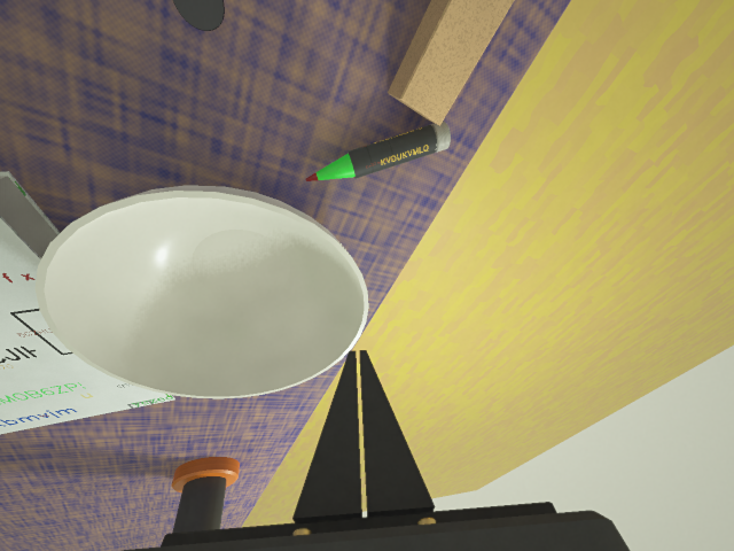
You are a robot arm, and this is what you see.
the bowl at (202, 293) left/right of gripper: Left
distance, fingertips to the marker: 0.120 m
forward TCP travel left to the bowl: 0.082 m
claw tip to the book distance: 0.233 m
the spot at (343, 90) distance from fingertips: 0.148 m
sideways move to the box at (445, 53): 0.048 m right
